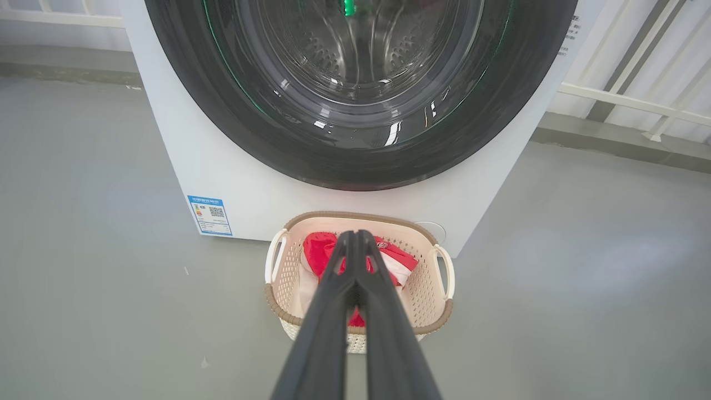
Give me the range from the camera to the white washing machine at pixel (x=249, y=189).
A. 0.521 m B. 0.257 m
A
What is the distance between pixel (x=604, y=345) and the cream basket at pixel (x=428, y=288), measured point to point?
A. 0.445 m B. 0.774 m
A
Which is closer to where the photo was taken from, the cream basket at pixel (x=428, y=288) or pixel (x=609, y=39)?
A. pixel (x=609, y=39) B. the cream basket at pixel (x=428, y=288)
B
